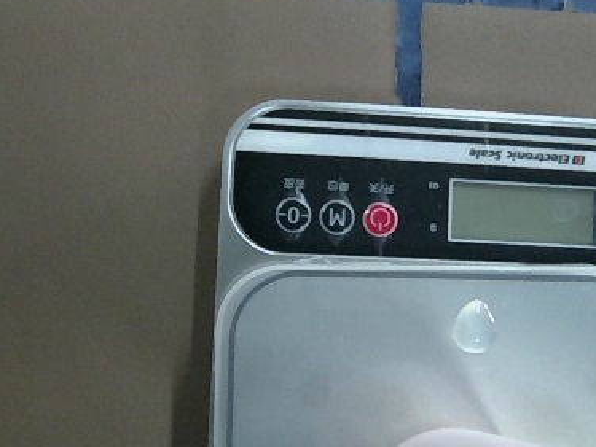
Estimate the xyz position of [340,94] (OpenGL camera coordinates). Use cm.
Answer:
(1.6, 4.7, -27.1)

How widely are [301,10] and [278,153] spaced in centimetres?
6.0

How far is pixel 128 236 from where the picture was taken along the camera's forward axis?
10.36 inches

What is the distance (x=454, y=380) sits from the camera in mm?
234

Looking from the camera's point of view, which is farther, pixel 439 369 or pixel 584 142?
pixel 584 142

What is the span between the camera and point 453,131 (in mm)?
254

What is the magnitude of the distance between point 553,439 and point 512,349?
1.27 inches

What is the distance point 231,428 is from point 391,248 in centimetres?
7.8

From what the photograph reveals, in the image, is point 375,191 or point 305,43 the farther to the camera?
point 305,43

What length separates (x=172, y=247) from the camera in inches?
10.39

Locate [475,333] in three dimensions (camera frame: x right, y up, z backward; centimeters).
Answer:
(5.7, -3.5, -23.5)

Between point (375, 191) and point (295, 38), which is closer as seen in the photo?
point (375, 191)

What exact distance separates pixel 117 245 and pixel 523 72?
162 mm

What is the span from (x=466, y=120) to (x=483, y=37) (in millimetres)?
42

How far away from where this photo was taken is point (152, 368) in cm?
26.1

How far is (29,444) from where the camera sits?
0.843ft

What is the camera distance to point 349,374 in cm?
23.2

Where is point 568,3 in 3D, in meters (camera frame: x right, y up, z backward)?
(0.103, 0.084, -0.279)

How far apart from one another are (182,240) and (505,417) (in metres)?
0.125

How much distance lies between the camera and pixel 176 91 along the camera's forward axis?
0.267 m

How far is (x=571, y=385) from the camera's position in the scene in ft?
0.776
